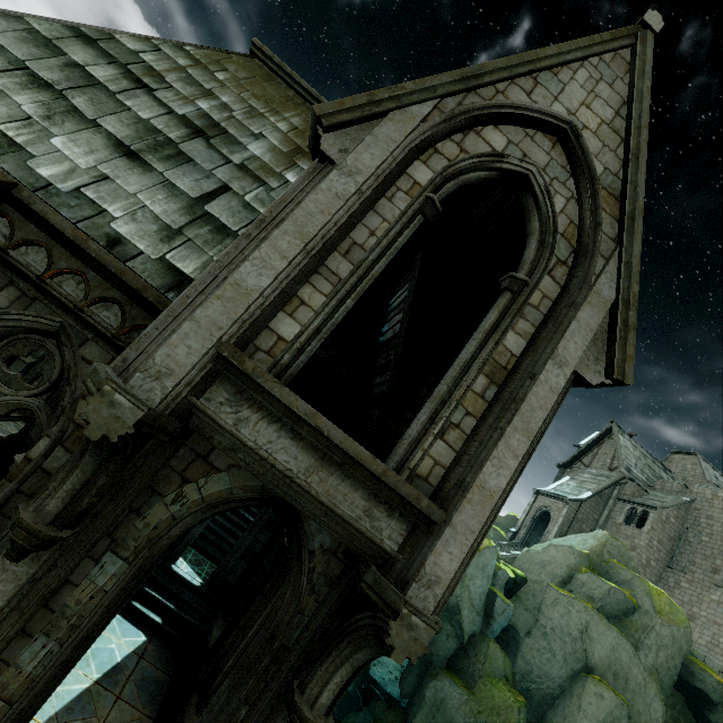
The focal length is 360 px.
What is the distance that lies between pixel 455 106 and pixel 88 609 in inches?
318

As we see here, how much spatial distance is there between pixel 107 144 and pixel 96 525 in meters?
5.43

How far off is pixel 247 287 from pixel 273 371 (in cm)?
98

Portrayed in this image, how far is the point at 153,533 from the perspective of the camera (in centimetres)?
464

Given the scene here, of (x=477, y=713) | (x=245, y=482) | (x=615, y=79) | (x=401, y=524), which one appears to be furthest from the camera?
(x=477, y=713)

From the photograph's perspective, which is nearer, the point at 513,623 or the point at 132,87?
the point at 132,87

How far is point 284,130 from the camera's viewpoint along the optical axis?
25.2ft

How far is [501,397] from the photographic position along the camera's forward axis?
15.5 feet

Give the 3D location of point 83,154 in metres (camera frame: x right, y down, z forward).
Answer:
(-4.01, -2.98, 5.20)

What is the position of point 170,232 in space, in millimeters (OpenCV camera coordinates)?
(-2795, -1888, 5277)

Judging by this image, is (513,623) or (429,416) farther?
(513,623)

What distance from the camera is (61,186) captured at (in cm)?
482

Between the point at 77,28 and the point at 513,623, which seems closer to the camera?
the point at 77,28

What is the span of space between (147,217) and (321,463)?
4.32 m

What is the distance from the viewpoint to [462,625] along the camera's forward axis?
17.4m

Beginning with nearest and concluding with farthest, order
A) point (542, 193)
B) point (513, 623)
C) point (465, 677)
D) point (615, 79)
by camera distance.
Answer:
point (542, 193)
point (615, 79)
point (465, 677)
point (513, 623)

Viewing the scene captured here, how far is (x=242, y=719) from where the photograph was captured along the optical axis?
4480mm

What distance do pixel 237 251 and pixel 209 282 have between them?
0.54 metres

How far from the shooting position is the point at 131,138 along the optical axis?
18.8 ft

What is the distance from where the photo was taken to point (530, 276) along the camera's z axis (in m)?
5.20

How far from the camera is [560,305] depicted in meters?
5.12

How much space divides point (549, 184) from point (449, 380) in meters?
3.44

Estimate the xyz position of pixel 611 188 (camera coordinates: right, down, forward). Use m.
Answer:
(3.80, -2.63, 5.48)
